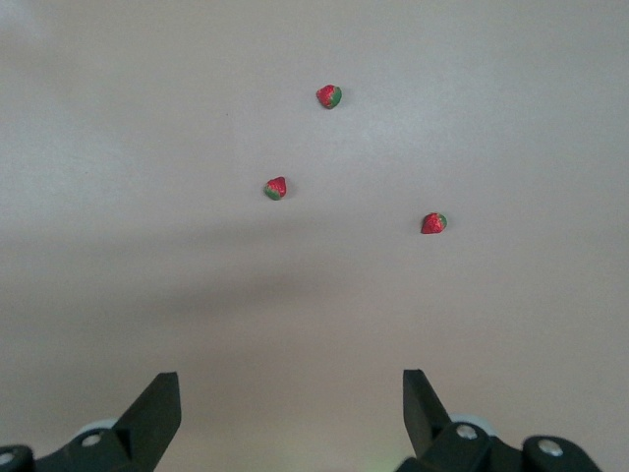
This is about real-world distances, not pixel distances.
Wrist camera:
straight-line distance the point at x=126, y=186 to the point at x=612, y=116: 75.6 cm
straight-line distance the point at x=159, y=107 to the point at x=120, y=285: 30.1 cm
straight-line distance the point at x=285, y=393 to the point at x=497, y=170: 50.9 cm
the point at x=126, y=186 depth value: 60.8 cm
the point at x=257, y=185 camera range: 60.3 cm
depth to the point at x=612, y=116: 56.3 cm
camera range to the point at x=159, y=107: 58.3 cm
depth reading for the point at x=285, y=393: 66.2 cm
